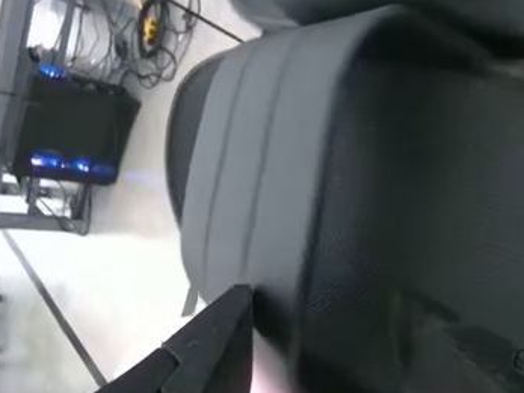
### How far up or down in the gripper frame must the TCP shift to be aligned with the black slide at <468, 182>?
0.8 inches up

### How far does the hand need to go straight ahead to be even with the black slide at <468, 182>?
1.3 inches

### Can you see if the black slide at <468, 182> is left of the fingertips? Yes or no?
No

